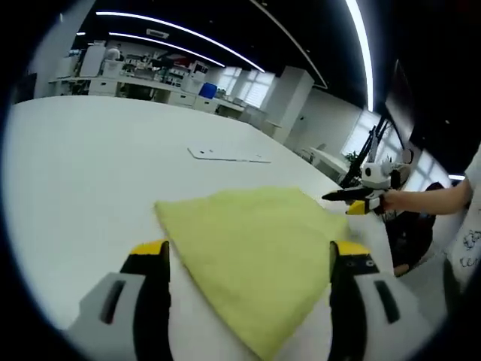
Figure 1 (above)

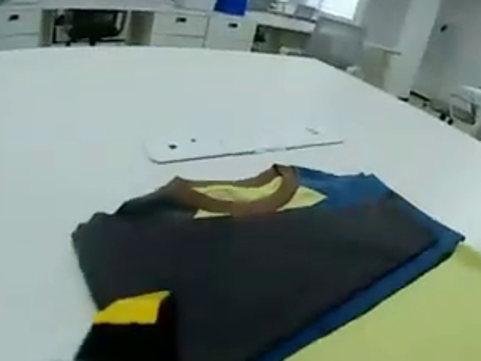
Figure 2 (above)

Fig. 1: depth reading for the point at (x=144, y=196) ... 185 mm
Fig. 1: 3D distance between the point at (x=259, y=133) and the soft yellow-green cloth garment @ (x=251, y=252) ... 885 mm
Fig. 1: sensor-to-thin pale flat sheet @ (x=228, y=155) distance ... 436 mm
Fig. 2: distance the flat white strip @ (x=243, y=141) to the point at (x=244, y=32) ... 2137 mm
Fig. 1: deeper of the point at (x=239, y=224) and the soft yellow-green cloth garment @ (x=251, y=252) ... the point at (x=239, y=224)
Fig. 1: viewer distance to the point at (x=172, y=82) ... 4752 mm
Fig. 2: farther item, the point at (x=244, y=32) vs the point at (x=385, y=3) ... the point at (x=385, y=3)
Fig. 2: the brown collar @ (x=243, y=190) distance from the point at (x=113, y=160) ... 151 mm
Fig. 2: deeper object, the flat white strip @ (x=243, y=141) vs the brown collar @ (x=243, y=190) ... the flat white strip
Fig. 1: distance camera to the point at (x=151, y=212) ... 169 mm
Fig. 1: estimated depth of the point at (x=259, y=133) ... 984 mm
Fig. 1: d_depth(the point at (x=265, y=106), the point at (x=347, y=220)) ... 3985 mm
